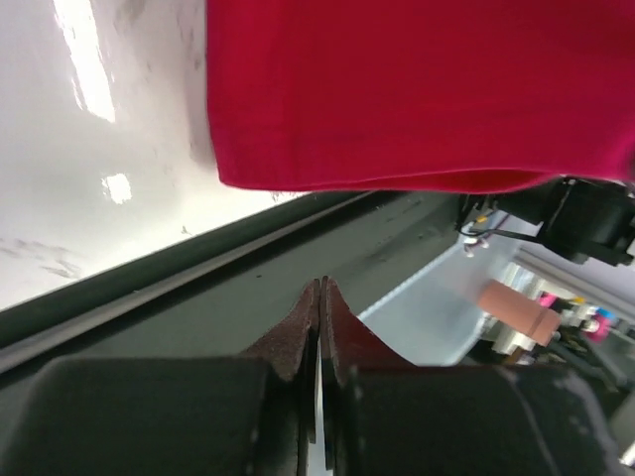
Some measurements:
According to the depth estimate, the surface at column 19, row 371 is 15.4 centimeters from the camera.
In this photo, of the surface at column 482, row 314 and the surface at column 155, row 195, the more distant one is the surface at column 482, row 314.
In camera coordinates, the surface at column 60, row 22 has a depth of 11.1 centimeters.
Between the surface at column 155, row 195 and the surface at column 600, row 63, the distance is 15.3 centimeters.
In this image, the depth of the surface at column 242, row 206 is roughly 19.8 centimeters.
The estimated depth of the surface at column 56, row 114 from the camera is 12.1 centimeters.
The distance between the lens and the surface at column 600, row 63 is 8.8 centimeters.
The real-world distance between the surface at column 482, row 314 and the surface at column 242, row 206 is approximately 80.7 centimeters.
